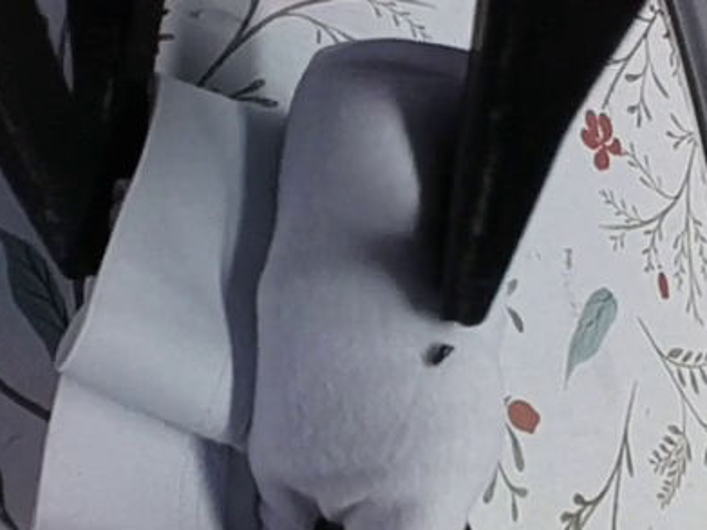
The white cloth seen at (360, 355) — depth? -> About 7.8 centimeters
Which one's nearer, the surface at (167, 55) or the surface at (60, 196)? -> The surface at (60, 196)
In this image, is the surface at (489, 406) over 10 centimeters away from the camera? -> No
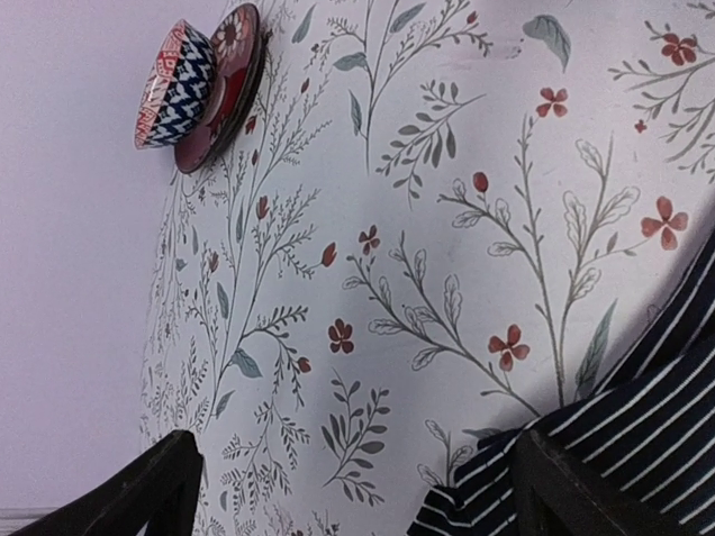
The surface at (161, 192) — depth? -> About 39.4 centimeters
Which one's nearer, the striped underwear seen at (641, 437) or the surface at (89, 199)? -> The striped underwear seen at (641, 437)
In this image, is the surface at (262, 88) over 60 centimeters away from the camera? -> No
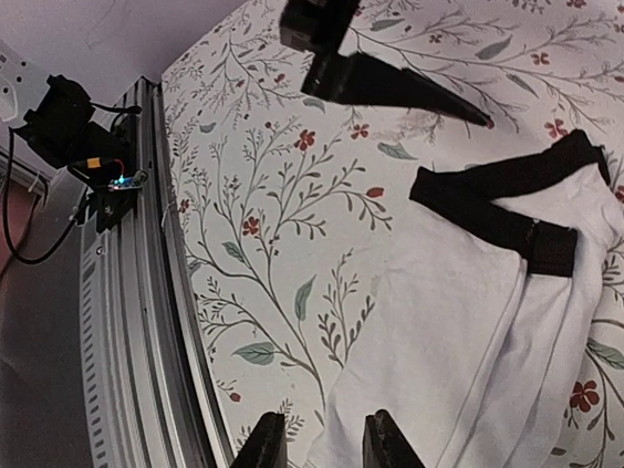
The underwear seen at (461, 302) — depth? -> About 15.6 centimeters
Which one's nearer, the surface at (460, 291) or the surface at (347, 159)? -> The surface at (460, 291)
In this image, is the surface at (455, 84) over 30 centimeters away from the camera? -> No
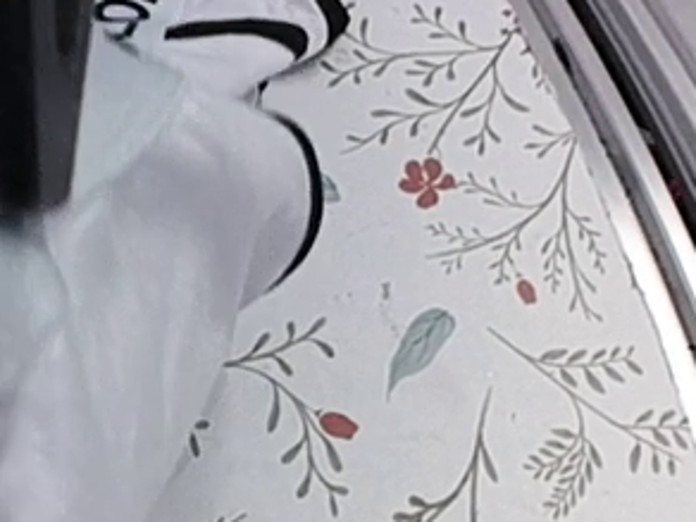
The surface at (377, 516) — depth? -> About 20.8 centimeters
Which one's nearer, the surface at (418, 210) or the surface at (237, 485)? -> The surface at (237, 485)
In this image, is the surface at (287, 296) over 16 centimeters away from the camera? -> Yes
